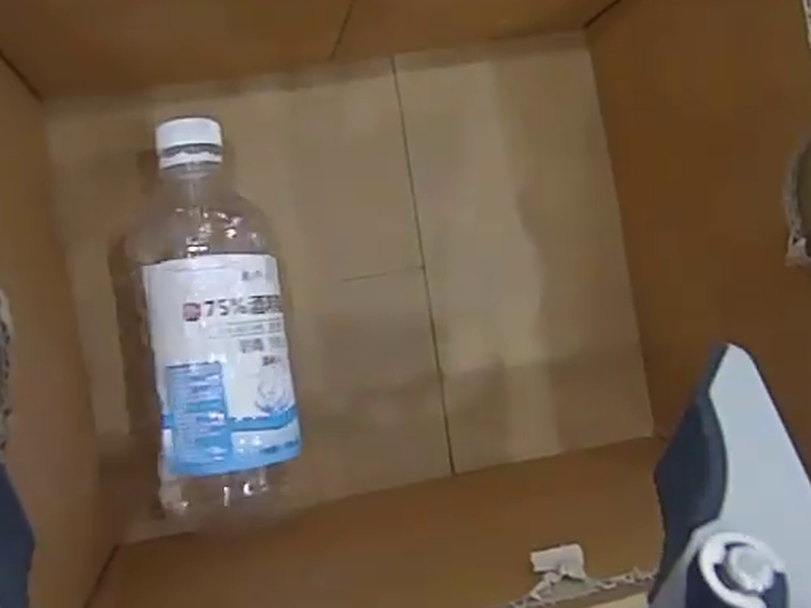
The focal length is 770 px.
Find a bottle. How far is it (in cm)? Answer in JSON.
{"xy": [199, 247], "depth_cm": 33.2}
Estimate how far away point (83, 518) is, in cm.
31.0
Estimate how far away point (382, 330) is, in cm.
39.5
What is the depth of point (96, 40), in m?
0.303
